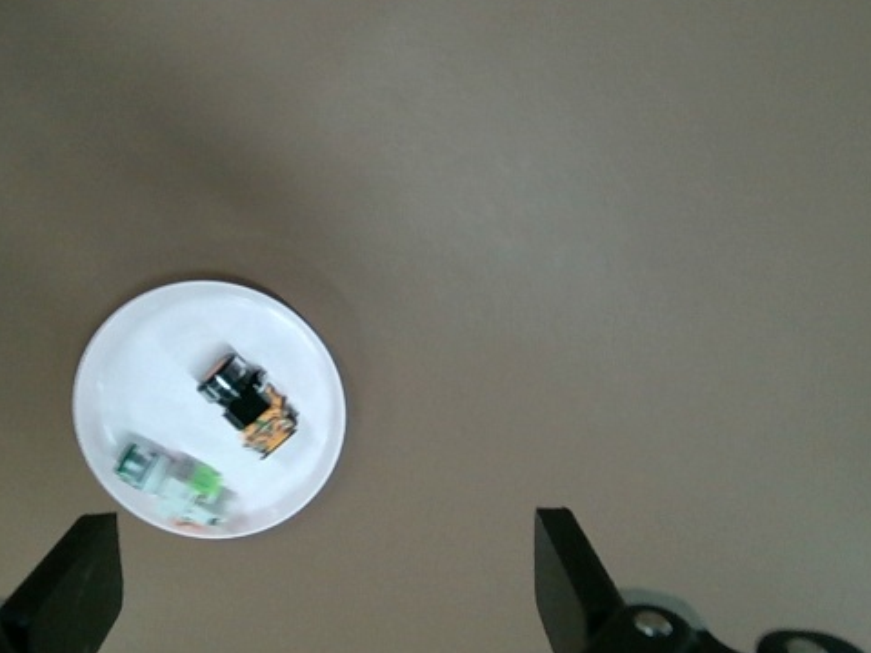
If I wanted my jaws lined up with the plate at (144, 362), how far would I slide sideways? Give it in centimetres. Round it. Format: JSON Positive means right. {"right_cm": -14}
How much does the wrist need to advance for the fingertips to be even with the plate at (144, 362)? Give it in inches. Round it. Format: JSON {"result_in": 12}
